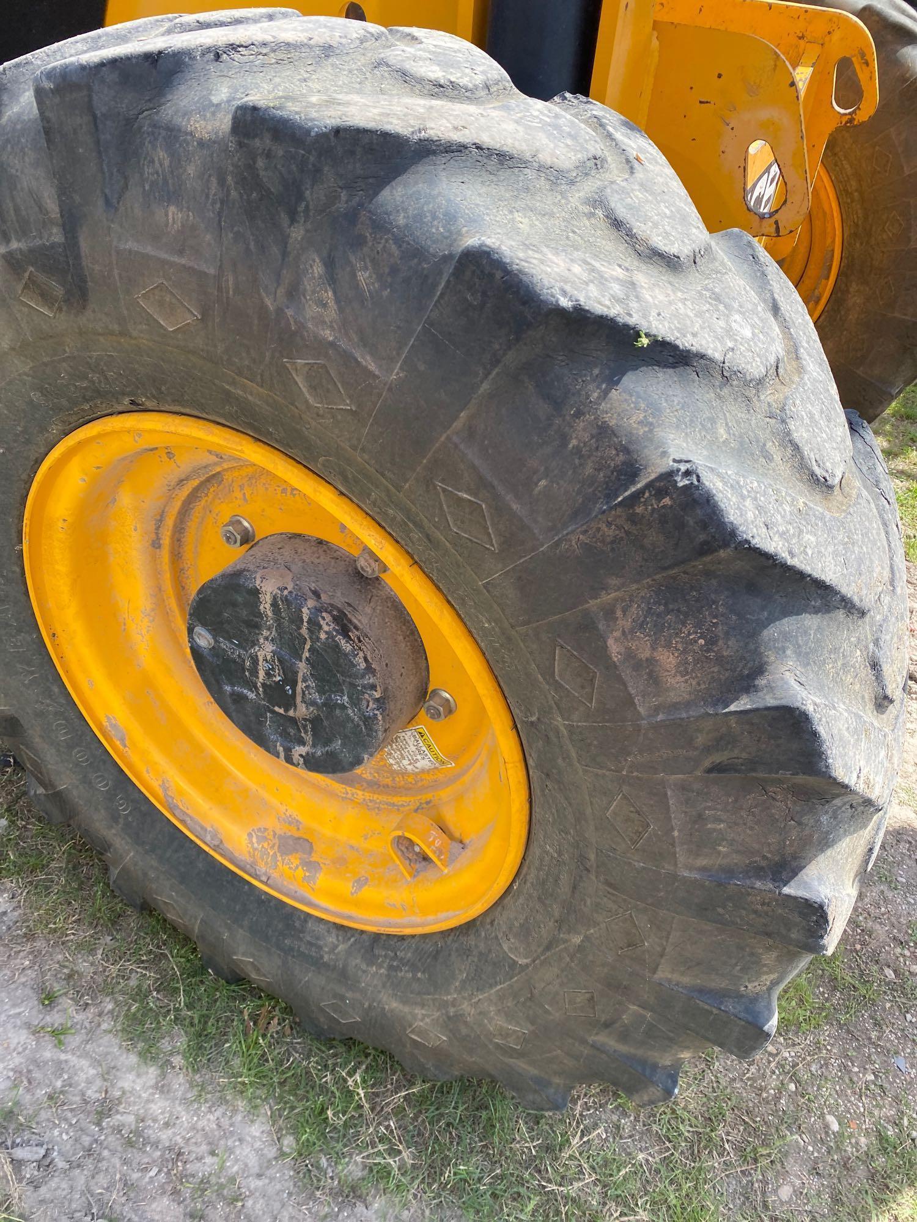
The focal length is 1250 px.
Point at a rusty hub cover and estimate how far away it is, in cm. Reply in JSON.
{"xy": [308, 654], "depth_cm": 111.8}
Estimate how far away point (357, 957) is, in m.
1.241
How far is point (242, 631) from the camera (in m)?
1.149
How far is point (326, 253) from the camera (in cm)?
88.2
